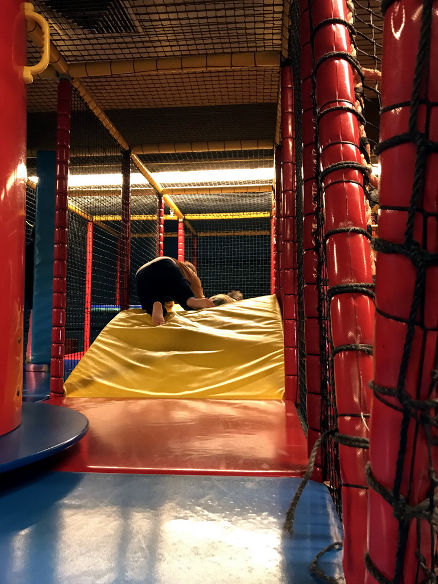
The distance from the camera to the blue padded column at 43,259 comes out to 4.16m.
Between the yellow padded mat at 187,356 and the point at 47,178, the one more in the foreground is the yellow padded mat at 187,356.
Relative to the camera, the point at 149,272 is deeper than the point at 358,171 by 1.94m.
As far as I can tell, the point at 9,394 is 1.83m from the camera.
Between the yellow padded mat at 187,356 and the blue padded column at 43,259, the distance is 1.97m.
The direct distance between the point at 358,171 and the point at 9,394 works out to 1.42m.
